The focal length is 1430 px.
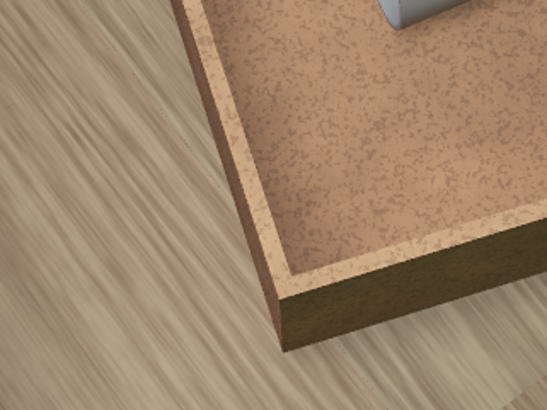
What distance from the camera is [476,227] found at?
72.0 cm

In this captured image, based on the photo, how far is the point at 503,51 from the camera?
2.880ft

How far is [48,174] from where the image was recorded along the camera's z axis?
0.862m

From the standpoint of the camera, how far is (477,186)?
0.850 m

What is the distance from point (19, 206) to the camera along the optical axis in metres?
0.856

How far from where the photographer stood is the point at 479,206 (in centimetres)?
84.6

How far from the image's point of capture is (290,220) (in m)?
0.846
